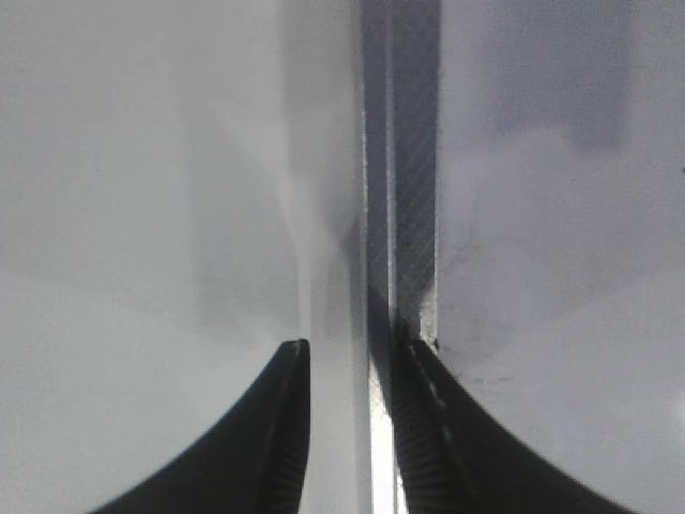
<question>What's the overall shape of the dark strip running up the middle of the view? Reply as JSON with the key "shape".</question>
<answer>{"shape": "long, narrow vertical strip"}</answer>
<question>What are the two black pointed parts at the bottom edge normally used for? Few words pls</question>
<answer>gripping and holding objects</answer>
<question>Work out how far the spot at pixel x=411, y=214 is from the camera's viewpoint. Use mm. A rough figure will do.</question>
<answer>110</answer>
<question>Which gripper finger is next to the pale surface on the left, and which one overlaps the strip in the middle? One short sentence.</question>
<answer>The left finger is in front of the pale surface on the left, and the right finger overlaps the strip in the middle.</answer>
